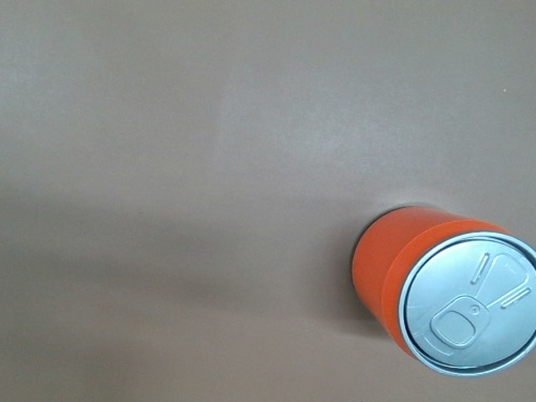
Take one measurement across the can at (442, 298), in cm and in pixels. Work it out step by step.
Real span ≈ 16.7 cm
Opposite edges: (408, 353), (491, 224)
Span in pixels = √((491 − 408)² + (353 − 224)²) = 153 px
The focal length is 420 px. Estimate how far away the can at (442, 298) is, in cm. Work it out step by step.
Distance from the camera = focal length × real span ÷ span in pixels = 420 × 16.7 ÷ 153 = 45.8 cm
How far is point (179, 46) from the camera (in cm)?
59.4
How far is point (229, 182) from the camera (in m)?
0.634
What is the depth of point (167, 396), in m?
0.717
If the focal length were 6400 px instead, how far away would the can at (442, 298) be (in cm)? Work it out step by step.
Distance from the camera = focal length × real span ÷ span in pixels = 6400 × 16.7 ÷ 153 = 698.6 cm
